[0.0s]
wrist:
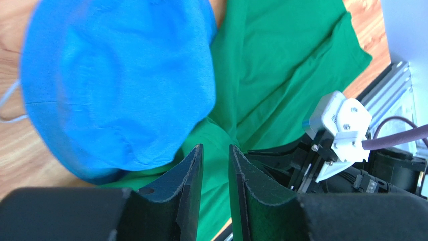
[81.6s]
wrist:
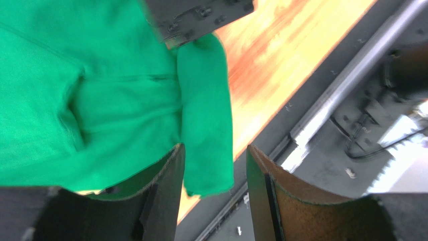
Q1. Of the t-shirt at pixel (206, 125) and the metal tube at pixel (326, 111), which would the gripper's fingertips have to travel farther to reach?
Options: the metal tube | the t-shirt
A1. the metal tube

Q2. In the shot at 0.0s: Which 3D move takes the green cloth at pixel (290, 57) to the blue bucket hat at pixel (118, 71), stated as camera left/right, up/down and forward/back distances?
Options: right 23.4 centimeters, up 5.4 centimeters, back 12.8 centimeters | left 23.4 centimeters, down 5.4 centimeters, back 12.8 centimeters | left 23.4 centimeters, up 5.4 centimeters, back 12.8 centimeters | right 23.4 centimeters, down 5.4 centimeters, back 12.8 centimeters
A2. left 23.4 centimeters, down 5.4 centimeters, back 12.8 centimeters

